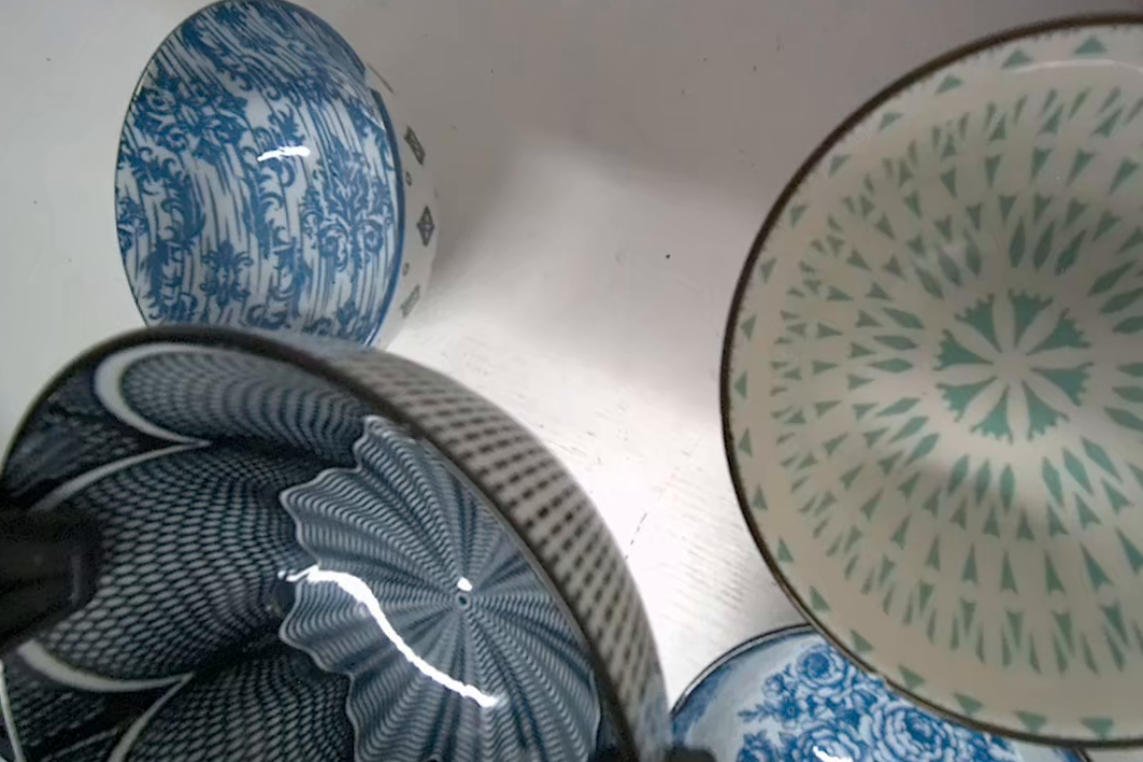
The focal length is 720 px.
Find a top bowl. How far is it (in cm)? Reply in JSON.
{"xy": [1114, 344], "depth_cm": 15.7}
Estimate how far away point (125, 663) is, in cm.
12.2
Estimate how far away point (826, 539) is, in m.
0.148
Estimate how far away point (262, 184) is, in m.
0.267
